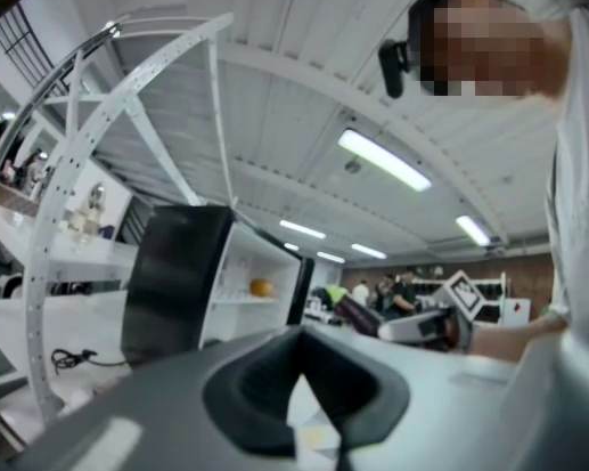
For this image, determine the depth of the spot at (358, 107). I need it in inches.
49.7 in from the camera.
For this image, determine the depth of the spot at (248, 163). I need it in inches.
112.5 in from the camera.
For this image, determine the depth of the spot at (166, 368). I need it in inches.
1.8 in from the camera.
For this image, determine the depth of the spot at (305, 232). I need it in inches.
178.0 in from the camera.
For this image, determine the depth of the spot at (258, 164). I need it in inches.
112.1 in from the camera.
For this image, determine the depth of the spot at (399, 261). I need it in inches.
186.9 in from the camera.
